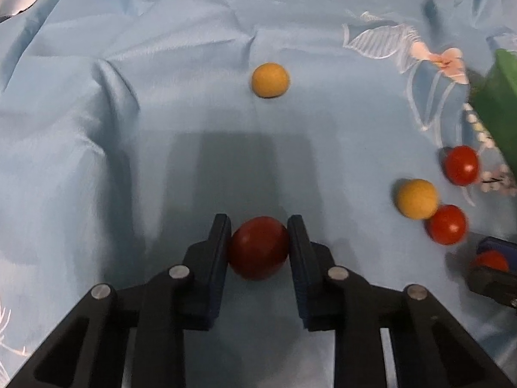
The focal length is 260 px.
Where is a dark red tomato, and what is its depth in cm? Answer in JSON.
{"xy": [462, 158], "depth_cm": 15.4}
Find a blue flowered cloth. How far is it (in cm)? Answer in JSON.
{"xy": [86, 144], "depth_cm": 10.9}
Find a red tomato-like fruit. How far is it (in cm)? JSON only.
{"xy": [260, 247], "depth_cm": 10.0}
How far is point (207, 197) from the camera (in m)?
0.140
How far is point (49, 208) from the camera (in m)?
0.106
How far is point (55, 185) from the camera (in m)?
0.107
